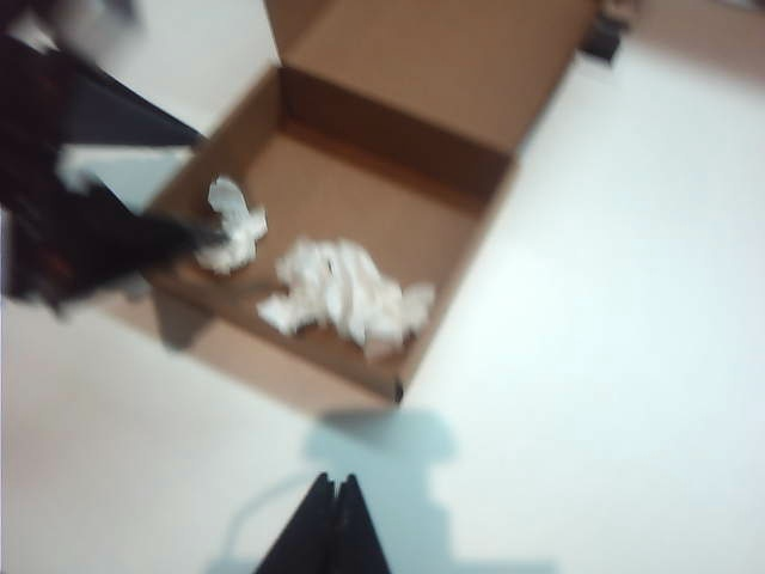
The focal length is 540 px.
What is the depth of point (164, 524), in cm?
33.2
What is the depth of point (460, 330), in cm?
38.3
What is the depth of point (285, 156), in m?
0.448
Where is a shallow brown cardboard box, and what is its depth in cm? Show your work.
Position in the image: (395, 114)
Edge pixels: (257, 85), (495, 203)
Span in pixels = sqrt((495 - 257)^2 + (203 - 85)^2) = 266 px
Actual span: about 20.1 cm
Distance from the camera = focal length * actual span / span in pixels = 540 * 20.1 / 266 = 40.8 cm
